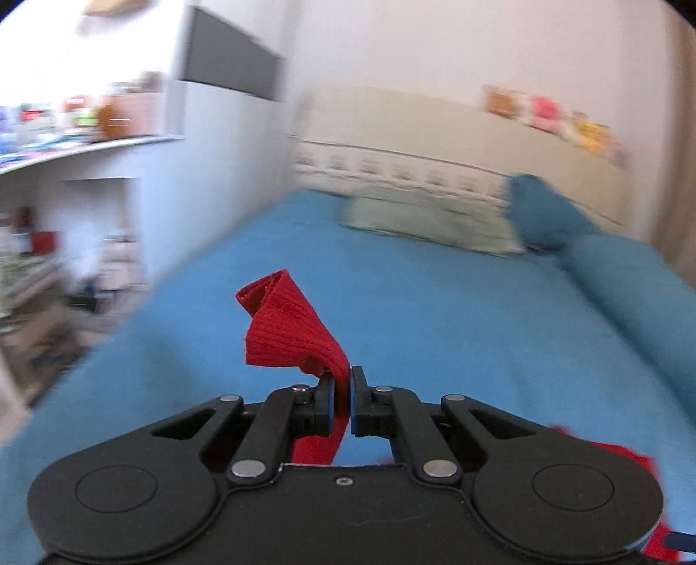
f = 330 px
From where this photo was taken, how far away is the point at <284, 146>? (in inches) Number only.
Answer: 56.1
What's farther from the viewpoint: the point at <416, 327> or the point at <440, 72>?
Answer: point at <440, 72>
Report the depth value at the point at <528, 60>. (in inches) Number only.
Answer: 41.9
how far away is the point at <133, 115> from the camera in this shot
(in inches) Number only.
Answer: 21.8
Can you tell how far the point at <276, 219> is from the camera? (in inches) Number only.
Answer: 40.6
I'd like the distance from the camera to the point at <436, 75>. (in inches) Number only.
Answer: 47.0
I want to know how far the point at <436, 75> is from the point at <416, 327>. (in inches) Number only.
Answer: 51.0
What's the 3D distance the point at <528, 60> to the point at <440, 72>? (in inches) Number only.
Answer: 19.6
